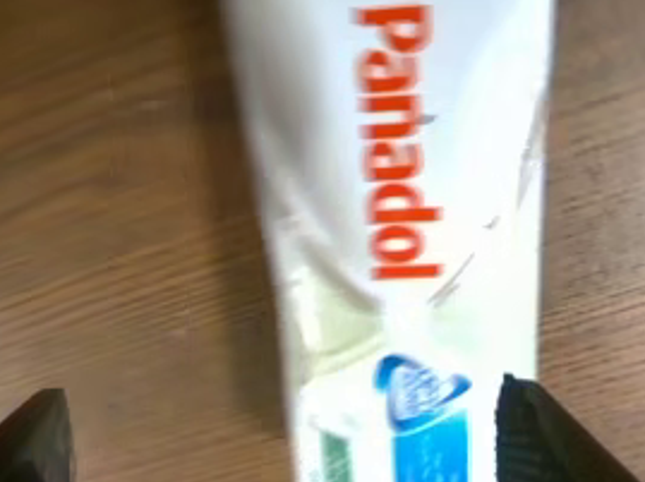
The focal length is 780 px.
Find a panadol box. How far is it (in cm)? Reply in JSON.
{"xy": [392, 39], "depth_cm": 12.5}
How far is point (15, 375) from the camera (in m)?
0.194
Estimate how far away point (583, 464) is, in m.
0.072
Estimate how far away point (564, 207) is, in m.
0.164
